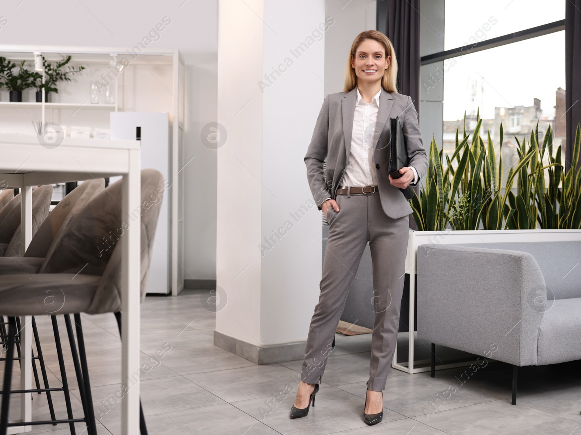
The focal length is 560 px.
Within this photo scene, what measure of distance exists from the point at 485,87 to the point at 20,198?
3.99 meters

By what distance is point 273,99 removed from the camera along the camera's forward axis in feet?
9.19

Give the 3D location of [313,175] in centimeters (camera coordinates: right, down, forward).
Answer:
(9, -16, 217)

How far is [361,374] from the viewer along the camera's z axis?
2.59 m

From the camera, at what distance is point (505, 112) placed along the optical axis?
188 inches

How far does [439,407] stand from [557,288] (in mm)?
1083

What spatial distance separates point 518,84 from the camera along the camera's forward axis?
4.67 metres

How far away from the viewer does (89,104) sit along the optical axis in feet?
17.2

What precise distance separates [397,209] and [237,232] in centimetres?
115

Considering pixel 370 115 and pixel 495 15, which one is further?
pixel 495 15

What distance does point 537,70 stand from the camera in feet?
14.9

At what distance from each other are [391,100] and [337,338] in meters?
1.73

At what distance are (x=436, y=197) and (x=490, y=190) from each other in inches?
15.4

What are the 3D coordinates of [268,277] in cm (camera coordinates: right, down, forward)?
(-11, 30, 278)

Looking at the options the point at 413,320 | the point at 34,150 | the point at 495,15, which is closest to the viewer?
the point at 34,150

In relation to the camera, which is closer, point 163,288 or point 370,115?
point 370,115

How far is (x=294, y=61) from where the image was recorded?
287 cm

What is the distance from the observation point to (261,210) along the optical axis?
276 cm

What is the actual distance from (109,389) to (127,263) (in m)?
1.41

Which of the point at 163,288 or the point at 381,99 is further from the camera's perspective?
the point at 163,288

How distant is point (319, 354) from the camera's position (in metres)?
2.08

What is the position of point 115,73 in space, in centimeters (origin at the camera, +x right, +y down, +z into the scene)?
(-164, -136, 527)

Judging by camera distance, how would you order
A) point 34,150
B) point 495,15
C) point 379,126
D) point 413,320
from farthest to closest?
point 495,15 → point 413,320 → point 379,126 → point 34,150
